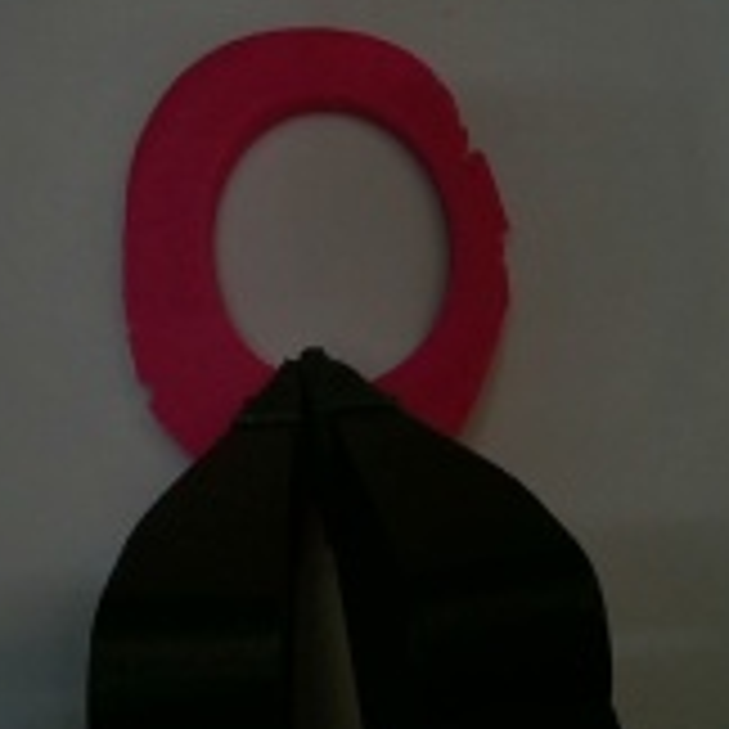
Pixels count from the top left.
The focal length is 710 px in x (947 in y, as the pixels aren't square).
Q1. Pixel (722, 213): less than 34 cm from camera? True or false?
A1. True

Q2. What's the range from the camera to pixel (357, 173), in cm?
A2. 15.5 cm

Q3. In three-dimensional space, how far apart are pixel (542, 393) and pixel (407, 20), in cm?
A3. 7.2 cm

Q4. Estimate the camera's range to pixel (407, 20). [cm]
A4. 16.5 cm

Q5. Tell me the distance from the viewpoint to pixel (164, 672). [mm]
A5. 70 mm

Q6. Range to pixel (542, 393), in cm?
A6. 14.9 cm

